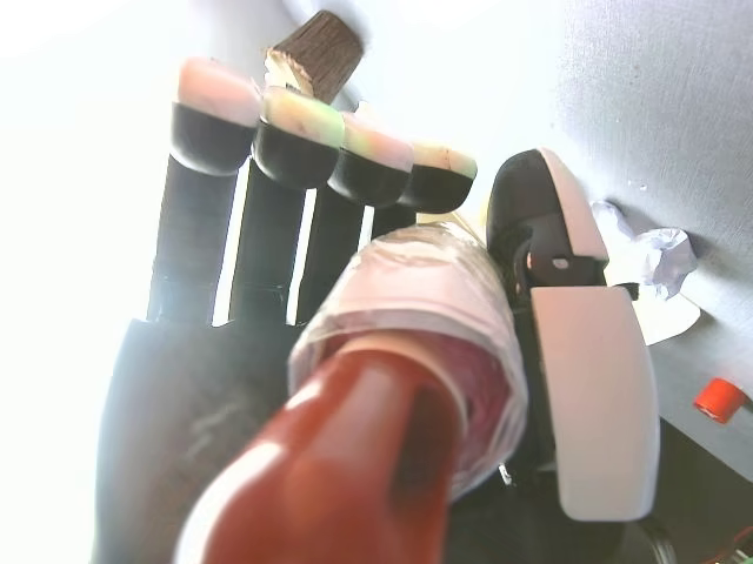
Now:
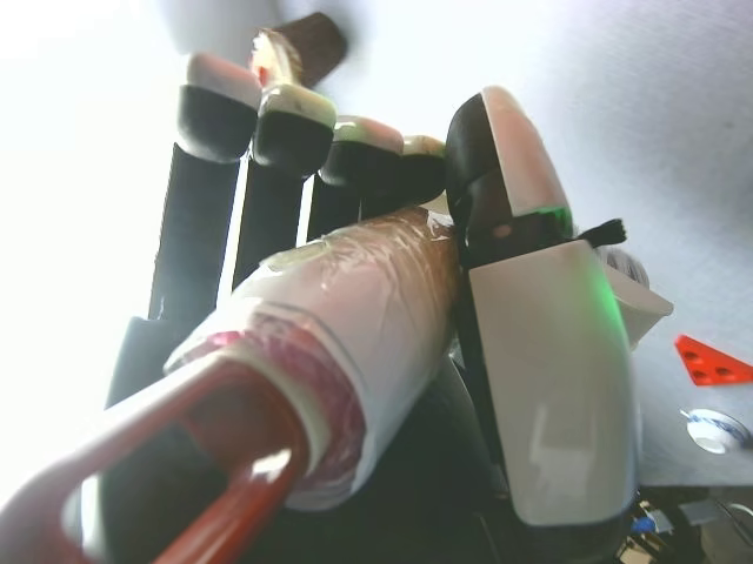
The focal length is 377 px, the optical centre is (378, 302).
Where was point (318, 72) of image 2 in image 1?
[335, 81]
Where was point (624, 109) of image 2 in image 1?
[715, 81]
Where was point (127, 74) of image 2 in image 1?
[159, 129]
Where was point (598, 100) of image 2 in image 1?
[673, 71]
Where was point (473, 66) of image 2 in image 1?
[499, 46]
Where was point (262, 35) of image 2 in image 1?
[271, 58]
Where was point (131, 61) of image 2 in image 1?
[159, 116]
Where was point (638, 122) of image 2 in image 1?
[740, 97]
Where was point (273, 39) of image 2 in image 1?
[281, 60]
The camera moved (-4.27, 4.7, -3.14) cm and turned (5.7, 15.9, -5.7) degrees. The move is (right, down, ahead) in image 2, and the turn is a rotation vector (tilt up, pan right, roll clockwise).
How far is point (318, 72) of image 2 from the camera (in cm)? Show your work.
Same point in image 1: (335, 81)
Lens distortion: small
Without the rotation = (335, 81) rotated by (-5.7, -15.9, 5.7) degrees = (250, 109)
Shift in x = 250 - 318 = -68 px
Pixels from centre = 250 - 378 = -128 px
Depth = (focal length × move right - pixels from centre × move ahead) / shift = (377 × (-4.27) - (-128) × (-3.14)) / (-68) = (-1609.79 - 401.92) / (-68) = -2011.71 / (-68) = 29.6 cm
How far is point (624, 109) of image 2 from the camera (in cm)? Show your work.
Same point in image 1: (715, 81)
Lens distortion: too large to triangulate
Depth by eye ≈ 18.7 cm
